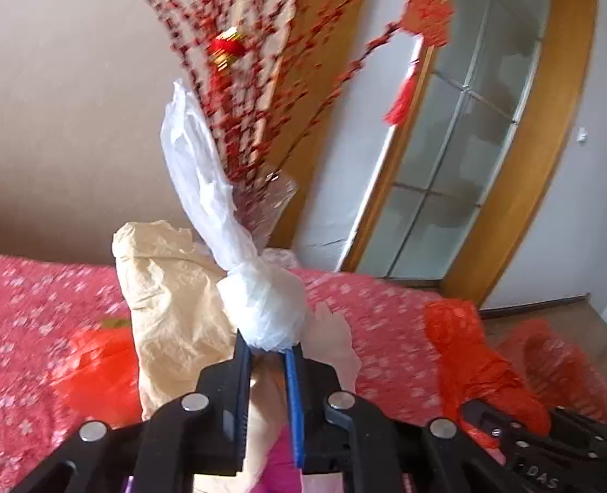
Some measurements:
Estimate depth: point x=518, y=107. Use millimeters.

Around 1357 mm.

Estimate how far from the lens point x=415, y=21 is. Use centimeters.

Around 31.0 cm.

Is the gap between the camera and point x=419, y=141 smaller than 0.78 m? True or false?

False.

